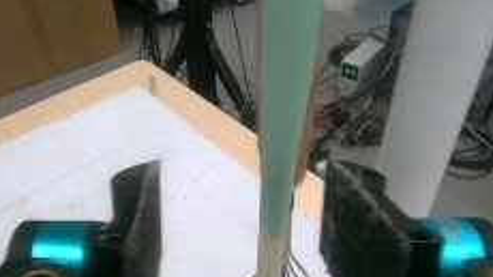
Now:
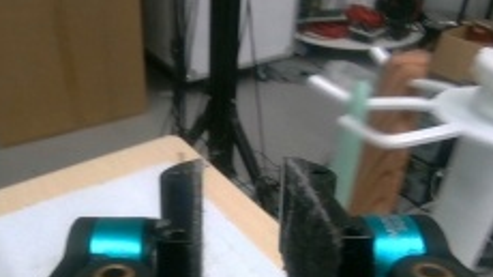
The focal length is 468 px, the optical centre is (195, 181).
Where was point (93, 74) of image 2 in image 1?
[59, 15]
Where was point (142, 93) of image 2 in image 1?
[115, 32]
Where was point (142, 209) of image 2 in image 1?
[112, 138]
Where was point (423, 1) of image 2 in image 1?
out of view
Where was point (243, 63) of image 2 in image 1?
out of view
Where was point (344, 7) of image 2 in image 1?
out of view
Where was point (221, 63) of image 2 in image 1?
out of view
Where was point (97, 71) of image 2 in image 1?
[63, 12]
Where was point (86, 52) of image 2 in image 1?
out of view
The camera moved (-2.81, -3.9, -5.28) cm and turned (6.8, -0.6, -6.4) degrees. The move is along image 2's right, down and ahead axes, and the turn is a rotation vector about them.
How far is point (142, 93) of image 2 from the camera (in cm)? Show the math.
In image 1: (115, 32)
Lens distortion: small
Without the rotation = (115, 32) rotated by (-6.8, 0.6, 6.4) degrees = (136, 84)
Shift in y = 84 - 93 = -9 px, too small to triangulate
Depth by eye ~ 231.5 cm
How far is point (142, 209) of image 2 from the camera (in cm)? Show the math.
In image 1: (112, 138)
Lens distortion: small
Without the rotation = (112, 138) rotated by (-6.8, 0.6, 6.4) degrees = (120, 185)
Shift in y = 185 - 209 = -24 px
Pixels from centre = 185 - 181 = 4 px
Depth = (focal length * move down - pixels from centre * move ahead) / shift = (468 * (-3.9) - 4 * (-5.28)) / (-24) = (-1825.2 - (-21.12)) / (-24) = -1804.08 / (-24) = 75.2 cm
